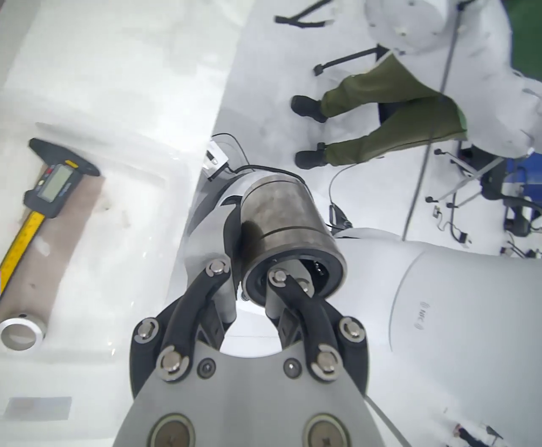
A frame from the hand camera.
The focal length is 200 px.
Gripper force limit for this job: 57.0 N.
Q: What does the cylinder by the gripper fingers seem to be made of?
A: Metal
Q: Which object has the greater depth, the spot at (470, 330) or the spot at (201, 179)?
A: The spot at (201, 179)
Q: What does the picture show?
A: A robot gripper is over a metal cylinder, with a digital caliper and a ring in a white tray to the left and a person standing in the background.
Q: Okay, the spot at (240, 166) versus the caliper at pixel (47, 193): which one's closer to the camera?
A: The caliper at pixel (47, 193)
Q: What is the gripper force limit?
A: 57.0 N
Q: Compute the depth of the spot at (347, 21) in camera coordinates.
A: 1278 mm
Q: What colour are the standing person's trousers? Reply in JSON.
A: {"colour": "green"}
